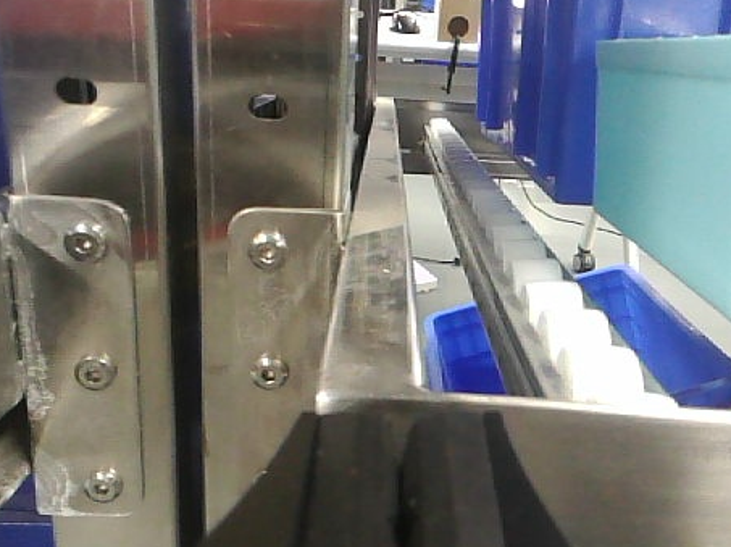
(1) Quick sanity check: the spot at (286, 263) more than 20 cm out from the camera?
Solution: Yes.
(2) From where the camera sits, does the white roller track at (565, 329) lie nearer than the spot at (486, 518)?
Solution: No.
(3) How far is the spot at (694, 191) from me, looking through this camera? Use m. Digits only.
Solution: 0.335
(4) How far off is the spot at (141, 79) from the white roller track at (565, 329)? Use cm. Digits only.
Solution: 16.3
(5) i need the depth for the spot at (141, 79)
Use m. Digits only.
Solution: 0.248
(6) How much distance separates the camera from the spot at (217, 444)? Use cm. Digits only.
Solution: 31.7
